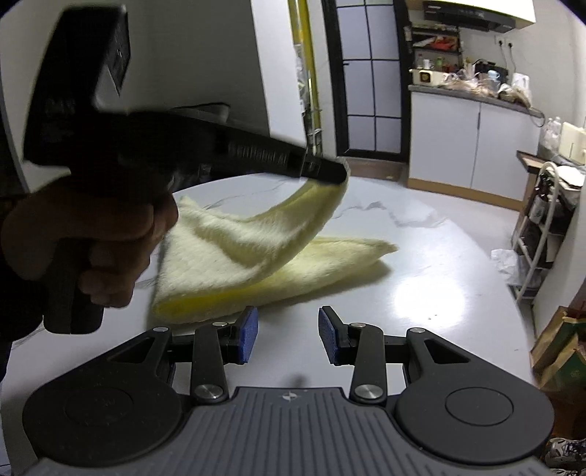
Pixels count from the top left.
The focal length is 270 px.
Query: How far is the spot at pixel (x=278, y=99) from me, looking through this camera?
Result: about 31.3 inches
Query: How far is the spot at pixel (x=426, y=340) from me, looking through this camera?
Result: about 3.1 inches
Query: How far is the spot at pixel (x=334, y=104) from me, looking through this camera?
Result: about 86.0 inches
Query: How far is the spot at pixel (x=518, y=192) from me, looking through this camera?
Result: about 55.6 inches
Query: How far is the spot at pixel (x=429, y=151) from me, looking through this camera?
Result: about 64.2 inches
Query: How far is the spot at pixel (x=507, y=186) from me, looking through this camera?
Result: about 56.7 inches
